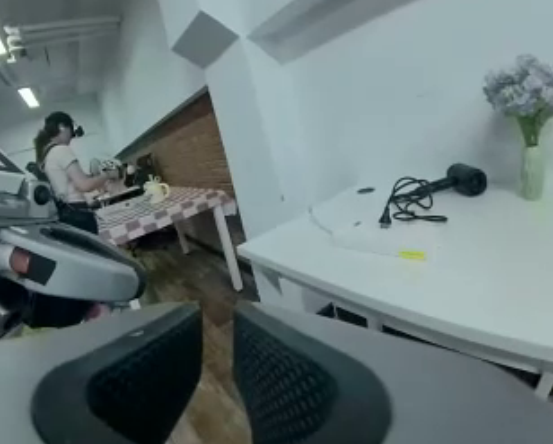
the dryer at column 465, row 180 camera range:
70.3 centimetres
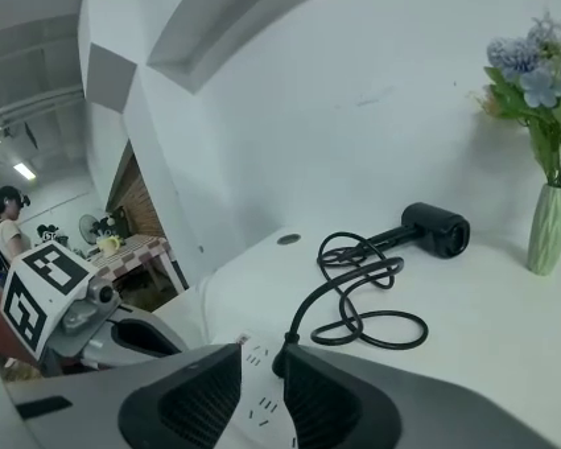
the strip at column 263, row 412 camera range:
12.3 centimetres
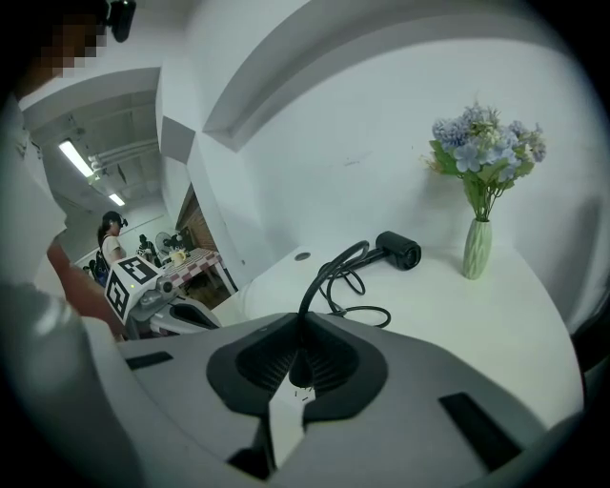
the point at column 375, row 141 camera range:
34.4 centimetres
